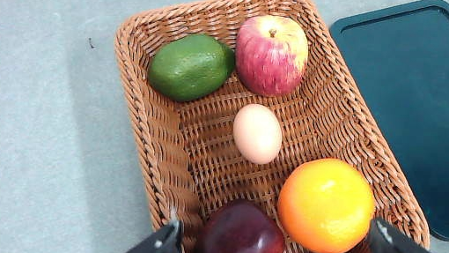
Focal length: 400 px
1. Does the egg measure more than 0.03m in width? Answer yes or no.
yes
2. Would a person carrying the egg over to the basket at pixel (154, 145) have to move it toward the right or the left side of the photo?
left
